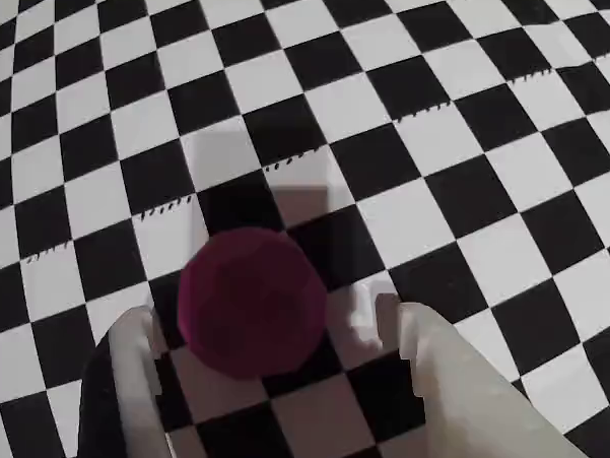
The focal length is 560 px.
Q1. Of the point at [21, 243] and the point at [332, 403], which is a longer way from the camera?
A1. The point at [21, 243].

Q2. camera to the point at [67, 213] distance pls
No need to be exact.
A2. 154 mm.

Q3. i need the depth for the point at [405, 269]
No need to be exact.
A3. 141 mm.

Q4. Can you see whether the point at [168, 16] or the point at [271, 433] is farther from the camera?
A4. The point at [168, 16].

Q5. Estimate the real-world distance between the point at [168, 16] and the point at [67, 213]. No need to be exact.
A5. 81 mm.

